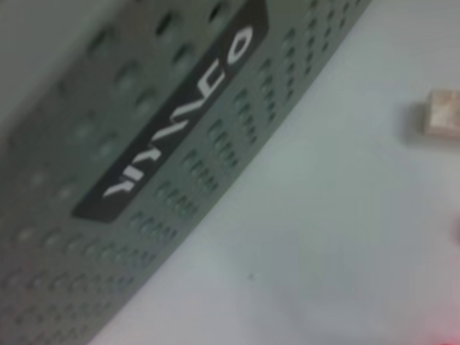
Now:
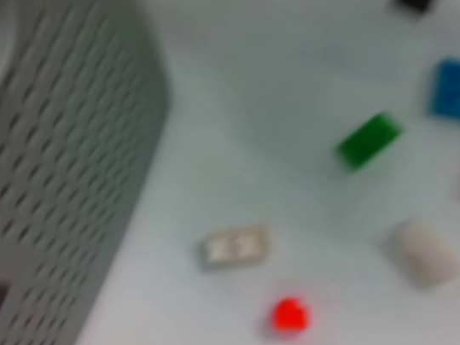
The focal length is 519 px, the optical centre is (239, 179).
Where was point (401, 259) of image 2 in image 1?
out of view
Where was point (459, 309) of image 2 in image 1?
out of view
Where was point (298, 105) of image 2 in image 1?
out of view
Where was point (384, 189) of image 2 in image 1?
out of view
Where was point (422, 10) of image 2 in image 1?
out of view
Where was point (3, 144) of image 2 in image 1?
out of view
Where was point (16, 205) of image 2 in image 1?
out of view
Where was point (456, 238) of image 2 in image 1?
out of view
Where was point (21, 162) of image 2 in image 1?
out of view
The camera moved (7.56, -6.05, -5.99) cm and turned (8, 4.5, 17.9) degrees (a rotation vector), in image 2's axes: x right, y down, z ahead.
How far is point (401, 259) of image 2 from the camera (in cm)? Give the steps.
Match in image 1: out of view, so can't triangulate
Depth ≈ 27.0 cm
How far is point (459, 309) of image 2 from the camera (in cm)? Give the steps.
Match in image 1: out of view, so can't triangulate
Depth ≈ 26.1 cm
